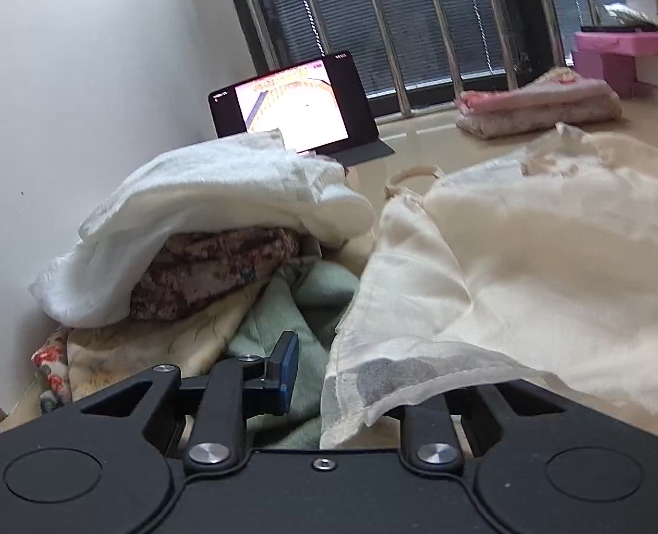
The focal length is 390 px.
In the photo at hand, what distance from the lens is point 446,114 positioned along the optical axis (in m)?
0.74

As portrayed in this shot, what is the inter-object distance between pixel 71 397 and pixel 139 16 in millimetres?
629

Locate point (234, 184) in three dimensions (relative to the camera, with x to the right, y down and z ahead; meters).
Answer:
(-0.061, -0.053, 0.242)

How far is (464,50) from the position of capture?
0.78 m

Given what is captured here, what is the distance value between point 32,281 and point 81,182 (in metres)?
0.15

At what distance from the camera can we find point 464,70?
0.81m

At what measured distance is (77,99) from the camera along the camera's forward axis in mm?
395

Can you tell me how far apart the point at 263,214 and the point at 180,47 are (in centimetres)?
60.9

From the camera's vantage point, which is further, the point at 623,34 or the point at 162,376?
the point at 623,34

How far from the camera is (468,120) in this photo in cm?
54.8

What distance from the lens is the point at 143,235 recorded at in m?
0.24

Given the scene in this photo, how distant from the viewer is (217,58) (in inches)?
31.00

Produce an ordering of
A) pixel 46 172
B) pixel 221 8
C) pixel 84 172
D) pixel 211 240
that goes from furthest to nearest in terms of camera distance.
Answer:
pixel 221 8, pixel 84 172, pixel 46 172, pixel 211 240

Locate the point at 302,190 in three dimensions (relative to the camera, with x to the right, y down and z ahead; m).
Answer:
(-0.017, -0.049, 0.249)

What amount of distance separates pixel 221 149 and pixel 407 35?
660 millimetres

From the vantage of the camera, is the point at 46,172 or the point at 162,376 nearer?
the point at 162,376

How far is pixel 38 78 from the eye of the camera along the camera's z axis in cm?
32.6

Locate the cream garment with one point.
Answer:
[549,268]
